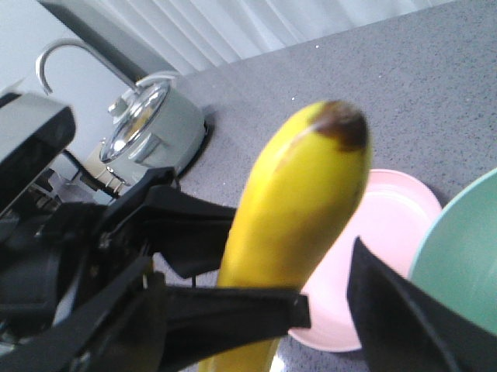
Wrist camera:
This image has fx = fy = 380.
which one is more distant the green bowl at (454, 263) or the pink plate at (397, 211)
The pink plate.

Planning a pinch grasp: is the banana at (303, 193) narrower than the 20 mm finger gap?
No.

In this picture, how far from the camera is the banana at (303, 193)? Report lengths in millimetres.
Around 114 mm.

